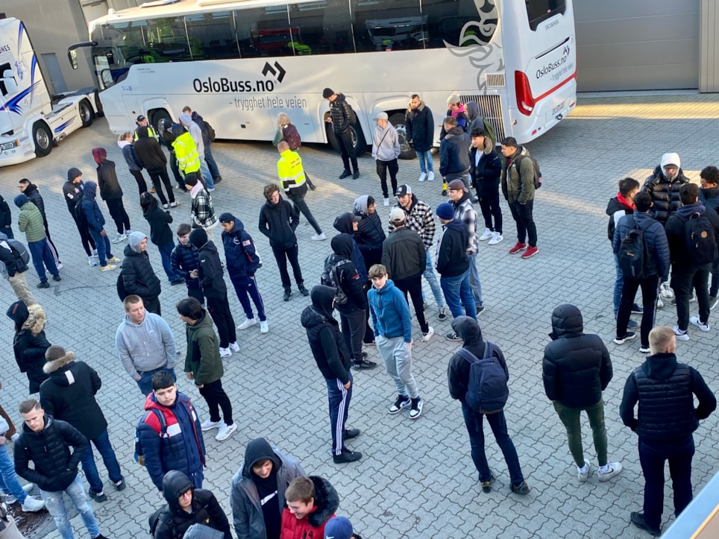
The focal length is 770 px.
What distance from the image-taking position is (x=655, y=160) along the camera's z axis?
42.5ft

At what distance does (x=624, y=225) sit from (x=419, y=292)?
2347 millimetres

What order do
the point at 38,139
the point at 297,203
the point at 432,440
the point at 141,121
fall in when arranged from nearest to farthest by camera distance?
the point at 432,440 < the point at 297,203 < the point at 141,121 < the point at 38,139

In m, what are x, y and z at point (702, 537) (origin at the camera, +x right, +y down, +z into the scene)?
(1.60, 1.25, 3.56)

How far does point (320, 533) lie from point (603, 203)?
8434 mm

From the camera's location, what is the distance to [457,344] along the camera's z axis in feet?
29.1

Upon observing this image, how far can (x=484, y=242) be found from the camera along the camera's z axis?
36.7 ft

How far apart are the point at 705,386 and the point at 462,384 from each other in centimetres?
177

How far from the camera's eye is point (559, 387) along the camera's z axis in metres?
6.00

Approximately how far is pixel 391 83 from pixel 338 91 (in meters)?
1.30

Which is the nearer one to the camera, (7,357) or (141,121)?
(7,357)

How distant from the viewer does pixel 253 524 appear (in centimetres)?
522

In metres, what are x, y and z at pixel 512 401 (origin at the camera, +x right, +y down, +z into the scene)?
(1.53, 1.32, 7.67)

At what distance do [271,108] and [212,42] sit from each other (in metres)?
1.95

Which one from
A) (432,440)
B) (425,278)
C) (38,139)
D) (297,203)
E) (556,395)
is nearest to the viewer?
(556,395)

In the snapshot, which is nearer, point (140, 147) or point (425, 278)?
point (425, 278)

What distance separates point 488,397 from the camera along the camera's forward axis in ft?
19.4

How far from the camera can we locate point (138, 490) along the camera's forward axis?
7.43 m

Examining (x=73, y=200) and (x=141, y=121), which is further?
(x=141, y=121)

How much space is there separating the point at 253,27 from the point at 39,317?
9777 millimetres

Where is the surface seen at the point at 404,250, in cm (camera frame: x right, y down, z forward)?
(49, -20, 826)

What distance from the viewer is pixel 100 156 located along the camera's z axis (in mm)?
12625

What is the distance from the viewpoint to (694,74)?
52.6ft
